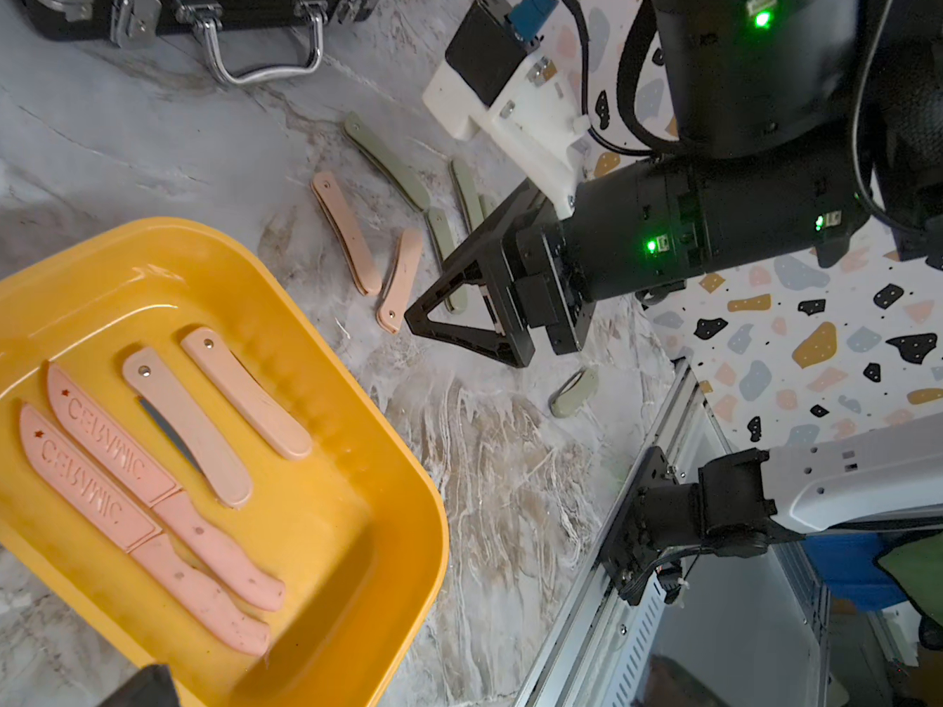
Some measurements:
<question>To blur out the black briefcase for privacy, which half of the image can stay sharp, right or left?</question>
<answer>Right</answer>
<question>If a hook dragged the black briefcase horizontally until it reached the nearer side edge of the picture, would it move right or left?</question>
<answer>Left</answer>
